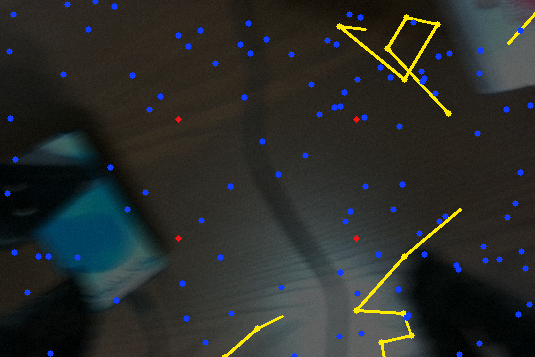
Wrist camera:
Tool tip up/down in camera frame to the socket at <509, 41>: up
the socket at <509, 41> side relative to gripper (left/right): right
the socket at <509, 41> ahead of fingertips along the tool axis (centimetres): 15.3
